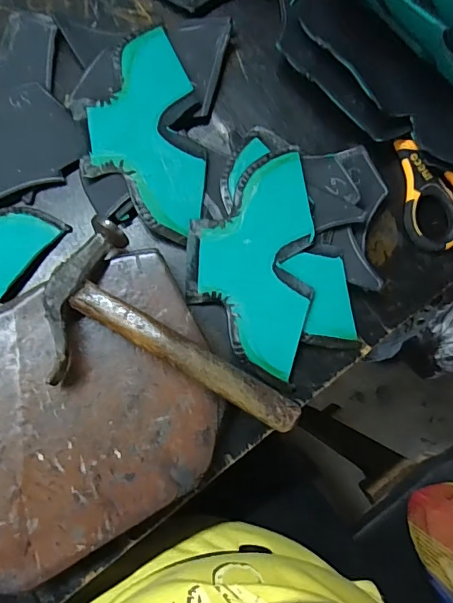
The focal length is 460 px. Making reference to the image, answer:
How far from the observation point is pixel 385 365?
41.96 inches

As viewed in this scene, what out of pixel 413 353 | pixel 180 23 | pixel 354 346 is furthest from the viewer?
pixel 413 353

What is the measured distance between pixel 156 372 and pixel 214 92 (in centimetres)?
22.4

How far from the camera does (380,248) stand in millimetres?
361

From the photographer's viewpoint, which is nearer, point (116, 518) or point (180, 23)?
point (116, 518)

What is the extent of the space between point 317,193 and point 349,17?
155mm

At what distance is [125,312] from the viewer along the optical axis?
30.8 centimetres

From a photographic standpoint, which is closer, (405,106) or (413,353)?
(405,106)

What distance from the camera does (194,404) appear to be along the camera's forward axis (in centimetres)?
31.7

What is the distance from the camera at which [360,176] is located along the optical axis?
1.185 ft

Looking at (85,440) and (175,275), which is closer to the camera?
(85,440)

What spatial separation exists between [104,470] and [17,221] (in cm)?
19.1

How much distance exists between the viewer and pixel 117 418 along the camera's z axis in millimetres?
315

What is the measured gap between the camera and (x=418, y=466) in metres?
0.579

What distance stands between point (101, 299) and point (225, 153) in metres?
0.148

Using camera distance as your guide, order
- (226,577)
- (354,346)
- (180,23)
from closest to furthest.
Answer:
(226,577)
(354,346)
(180,23)

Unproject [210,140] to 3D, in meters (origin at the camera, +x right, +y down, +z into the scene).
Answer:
(-0.012, -0.127, 0.370)

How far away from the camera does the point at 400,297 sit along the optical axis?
0.352m

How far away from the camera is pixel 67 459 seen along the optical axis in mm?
309

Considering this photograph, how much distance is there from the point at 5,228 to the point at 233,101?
202mm

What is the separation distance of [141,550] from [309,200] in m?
0.303

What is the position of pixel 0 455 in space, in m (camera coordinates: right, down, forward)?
(-0.149, 0.103, 0.308)

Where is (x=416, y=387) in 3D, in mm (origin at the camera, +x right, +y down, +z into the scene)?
(448, 201, 1056)
